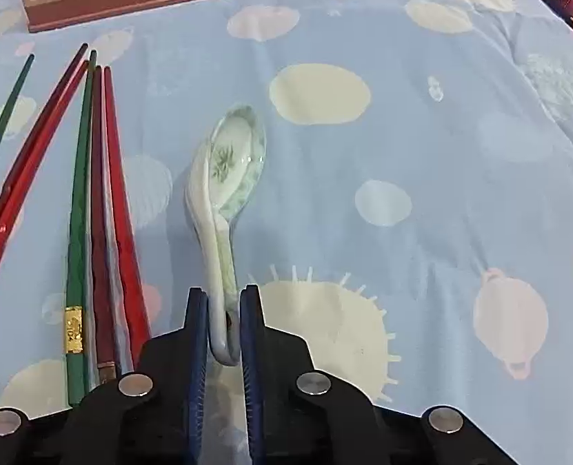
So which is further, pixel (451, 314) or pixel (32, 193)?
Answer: pixel (32, 193)
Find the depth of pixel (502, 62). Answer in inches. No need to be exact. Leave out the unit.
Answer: 9
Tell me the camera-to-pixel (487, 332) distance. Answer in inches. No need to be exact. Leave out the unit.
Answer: 6
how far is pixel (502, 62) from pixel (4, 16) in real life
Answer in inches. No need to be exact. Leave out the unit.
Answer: 17
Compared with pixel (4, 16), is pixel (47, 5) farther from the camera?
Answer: No.
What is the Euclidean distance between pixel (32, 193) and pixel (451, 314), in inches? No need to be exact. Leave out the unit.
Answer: 8
